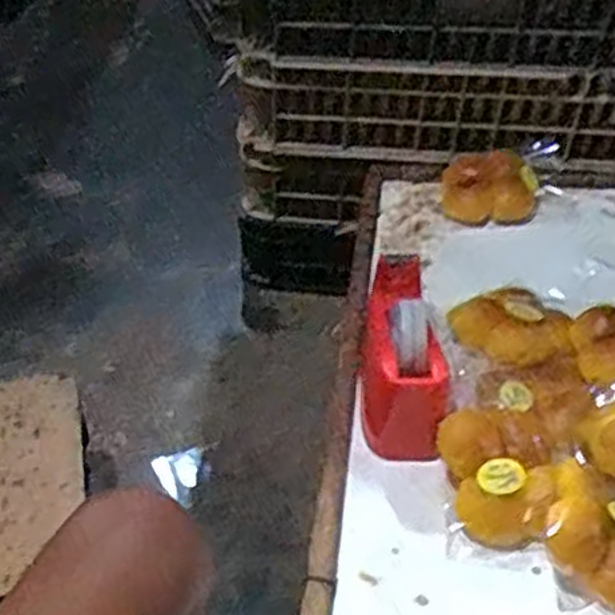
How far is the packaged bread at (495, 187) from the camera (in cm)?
109.6
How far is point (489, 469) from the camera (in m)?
0.72
